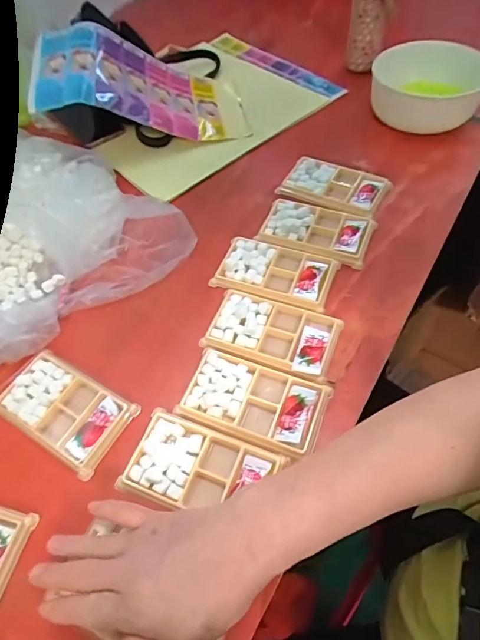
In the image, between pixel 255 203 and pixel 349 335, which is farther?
pixel 255 203

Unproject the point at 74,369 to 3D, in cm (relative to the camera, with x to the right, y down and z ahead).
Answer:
(-17.6, 5.3, 42.6)

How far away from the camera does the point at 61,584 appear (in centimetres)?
29.2

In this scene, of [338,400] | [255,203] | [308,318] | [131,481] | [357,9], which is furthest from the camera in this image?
[357,9]

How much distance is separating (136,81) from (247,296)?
0.413 m

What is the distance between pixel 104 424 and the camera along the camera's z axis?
0.387 meters

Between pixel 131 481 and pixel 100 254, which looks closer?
pixel 131 481

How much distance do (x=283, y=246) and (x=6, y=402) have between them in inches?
13.85

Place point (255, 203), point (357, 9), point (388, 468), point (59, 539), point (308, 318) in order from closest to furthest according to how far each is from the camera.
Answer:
1. point (388, 468)
2. point (59, 539)
3. point (308, 318)
4. point (255, 203)
5. point (357, 9)

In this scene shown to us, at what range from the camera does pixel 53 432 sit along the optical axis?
1.291 feet

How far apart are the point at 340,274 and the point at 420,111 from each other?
1.311ft

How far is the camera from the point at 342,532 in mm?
265

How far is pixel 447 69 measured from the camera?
2.137 feet

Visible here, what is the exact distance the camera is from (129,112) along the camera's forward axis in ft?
1.914

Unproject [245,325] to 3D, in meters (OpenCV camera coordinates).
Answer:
(0.005, 0.006, 0.436)

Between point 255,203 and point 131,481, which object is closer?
point 131,481

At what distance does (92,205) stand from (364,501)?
0.443 m

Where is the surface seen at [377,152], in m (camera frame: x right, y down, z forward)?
(0.218, -0.267, 0.642)

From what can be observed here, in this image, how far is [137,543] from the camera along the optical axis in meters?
0.293

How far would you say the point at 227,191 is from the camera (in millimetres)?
585

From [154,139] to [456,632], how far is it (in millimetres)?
669

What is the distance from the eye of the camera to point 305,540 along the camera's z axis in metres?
0.261

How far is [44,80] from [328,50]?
0.621 meters
